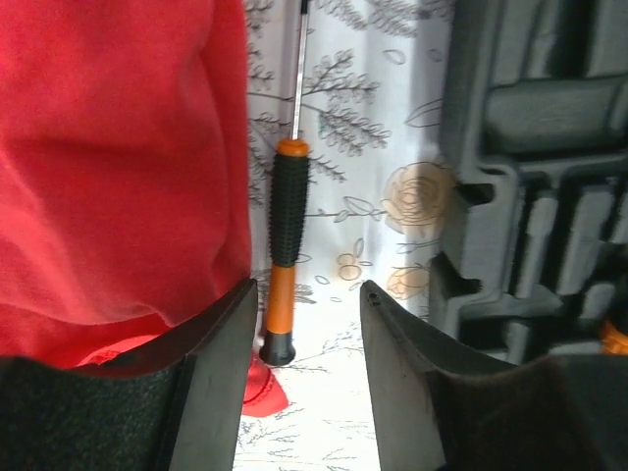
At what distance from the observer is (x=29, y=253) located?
9.8 centimetres

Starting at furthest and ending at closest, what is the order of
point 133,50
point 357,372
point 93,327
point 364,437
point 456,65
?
point 364,437
point 357,372
point 93,327
point 456,65
point 133,50

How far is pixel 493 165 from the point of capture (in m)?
0.105

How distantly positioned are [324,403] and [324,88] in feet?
0.500

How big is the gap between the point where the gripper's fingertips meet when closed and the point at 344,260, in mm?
20

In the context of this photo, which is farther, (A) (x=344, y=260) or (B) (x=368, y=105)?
(A) (x=344, y=260)

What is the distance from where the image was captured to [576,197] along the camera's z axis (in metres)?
0.120

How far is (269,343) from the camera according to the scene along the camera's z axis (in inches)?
6.24

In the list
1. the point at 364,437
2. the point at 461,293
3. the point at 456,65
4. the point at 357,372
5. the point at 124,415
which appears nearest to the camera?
the point at 124,415

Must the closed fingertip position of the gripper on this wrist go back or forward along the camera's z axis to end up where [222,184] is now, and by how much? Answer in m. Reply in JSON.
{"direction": "back", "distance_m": 0.042}

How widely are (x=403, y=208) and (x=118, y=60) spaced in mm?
103

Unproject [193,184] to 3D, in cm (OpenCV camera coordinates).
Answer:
(-3.3, -1.5, 10.1)

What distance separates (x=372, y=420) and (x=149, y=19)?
202 mm

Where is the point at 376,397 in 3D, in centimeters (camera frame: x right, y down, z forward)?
(1.8, 4.7, 11.3)

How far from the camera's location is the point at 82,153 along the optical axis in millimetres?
88

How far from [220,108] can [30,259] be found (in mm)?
64

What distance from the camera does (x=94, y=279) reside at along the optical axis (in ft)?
0.310

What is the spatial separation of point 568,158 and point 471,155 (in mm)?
43

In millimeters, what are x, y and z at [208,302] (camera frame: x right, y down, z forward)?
(-33, 19, 116)

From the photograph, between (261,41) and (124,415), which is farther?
(261,41)

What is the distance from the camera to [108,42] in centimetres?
8.0

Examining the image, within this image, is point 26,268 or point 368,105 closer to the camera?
point 26,268

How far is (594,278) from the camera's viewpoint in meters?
0.149

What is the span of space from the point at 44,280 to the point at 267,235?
72 millimetres

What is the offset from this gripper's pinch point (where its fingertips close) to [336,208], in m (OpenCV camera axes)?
(0.011, -0.031, -0.005)

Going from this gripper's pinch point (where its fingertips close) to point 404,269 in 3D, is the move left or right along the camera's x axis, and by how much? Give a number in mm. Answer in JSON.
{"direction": "right", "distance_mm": 40}

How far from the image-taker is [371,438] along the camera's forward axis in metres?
0.213
